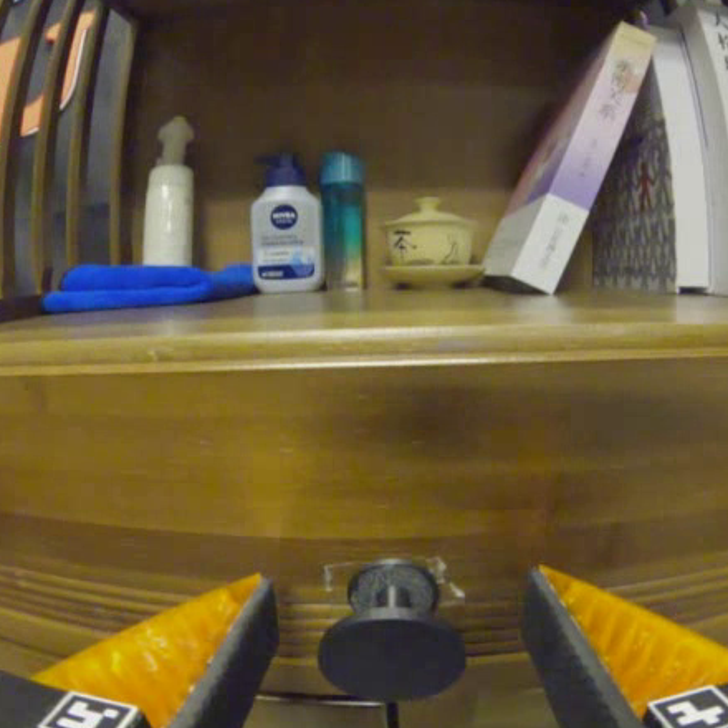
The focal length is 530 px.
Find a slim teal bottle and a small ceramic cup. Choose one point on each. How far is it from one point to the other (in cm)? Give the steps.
Slim teal bottle: at (338, 167), depth ≈ 43.1 cm
Small ceramic cup: at (426, 237), depth ≈ 39.4 cm
Gap in the image plane ≈ 11.3 cm
Depth gap = 43.1 − 39.4 = 3.7 cm
Distance = √(gap in the image plane² + depth gap²) = √(11.3² + 3.7²) = 11.9 cm
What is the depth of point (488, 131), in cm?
46.0
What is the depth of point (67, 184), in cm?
35.7
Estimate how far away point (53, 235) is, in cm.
34.7
